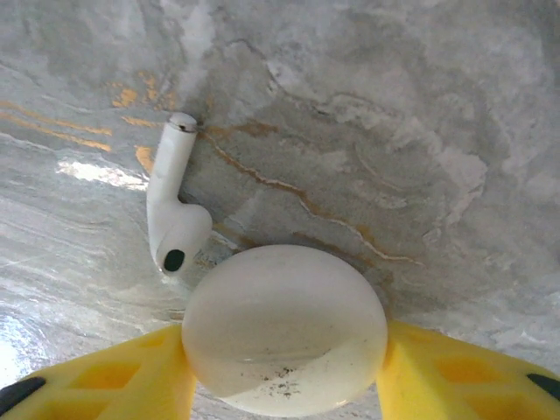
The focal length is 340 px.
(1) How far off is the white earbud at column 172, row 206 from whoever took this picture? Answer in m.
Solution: 0.073 metres
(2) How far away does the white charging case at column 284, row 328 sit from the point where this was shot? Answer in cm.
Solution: 7.3 centimetres
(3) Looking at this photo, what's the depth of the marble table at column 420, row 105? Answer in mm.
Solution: 67 millimetres
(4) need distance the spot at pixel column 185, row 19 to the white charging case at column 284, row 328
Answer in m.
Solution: 0.063 metres
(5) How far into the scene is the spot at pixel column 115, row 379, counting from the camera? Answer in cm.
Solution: 7.2 centimetres
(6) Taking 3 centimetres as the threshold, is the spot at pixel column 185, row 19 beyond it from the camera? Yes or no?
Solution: yes
